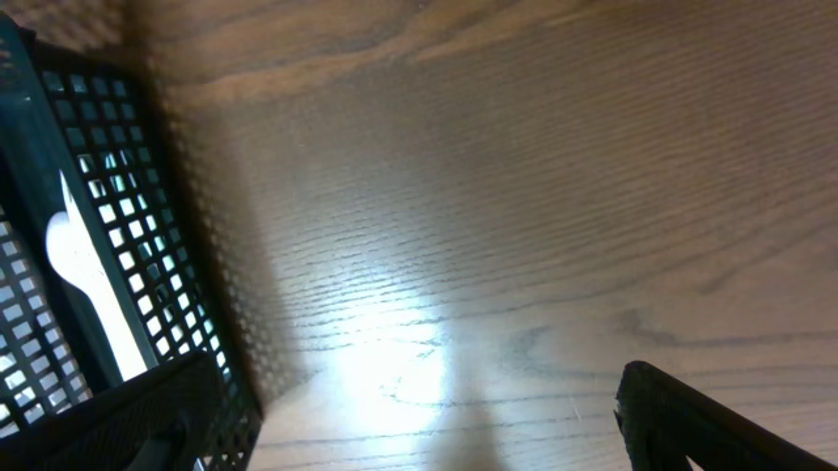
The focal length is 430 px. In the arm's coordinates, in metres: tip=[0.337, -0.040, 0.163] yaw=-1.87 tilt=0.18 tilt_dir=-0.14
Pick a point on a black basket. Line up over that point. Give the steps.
Black basket: pixel (80, 131)
Going straight down, the gripper lands at: (424, 219)
Error right in the image ≈ -0.155 m
Error up in the image ≈ 0.055 m
Image right, in the arm's axes = (cos(yaw), sin(yaw)) = (cos(-1.87), sin(-1.87)) = (-0.295, -0.956)
Image up, in the arm's axes = (-sin(yaw), cos(yaw)) = (0.956, -0.295)
Move = error right * image right + error up * image up = -0.155 * (-0.295, -0.956) + 0.055 * (0.956, -0.295) = (0.098, 0.132) m
New position = tip + move = (0.337, -0.040) + (0.098, 0.132) = (0.435, 0.092) m
Length of the move = sqrt(0.098^2 + 0.132^2) = 0.164 m
Lined up before moving (within 0.02 m)? 0.164 >= 0.02, so no
